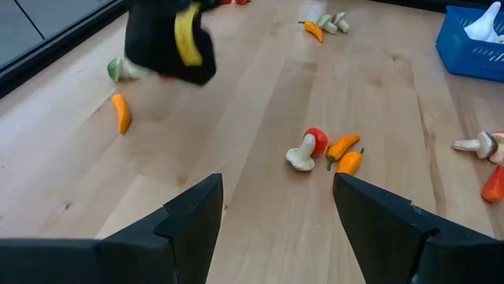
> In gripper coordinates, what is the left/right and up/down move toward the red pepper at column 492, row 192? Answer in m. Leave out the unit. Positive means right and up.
+0.219, -0.070
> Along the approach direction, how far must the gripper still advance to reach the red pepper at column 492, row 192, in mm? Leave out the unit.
118
